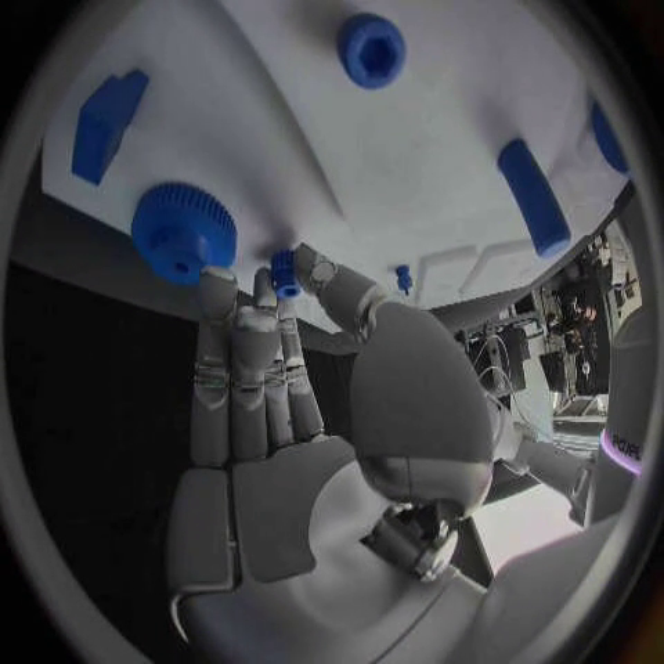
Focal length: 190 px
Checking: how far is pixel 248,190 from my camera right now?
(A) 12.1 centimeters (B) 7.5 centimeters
B
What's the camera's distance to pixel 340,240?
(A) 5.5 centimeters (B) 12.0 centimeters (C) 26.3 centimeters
B
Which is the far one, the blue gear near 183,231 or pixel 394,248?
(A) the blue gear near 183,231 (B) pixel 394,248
B
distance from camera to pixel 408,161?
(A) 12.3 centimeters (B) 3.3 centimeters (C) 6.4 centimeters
C
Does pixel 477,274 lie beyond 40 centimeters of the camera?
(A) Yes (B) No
B
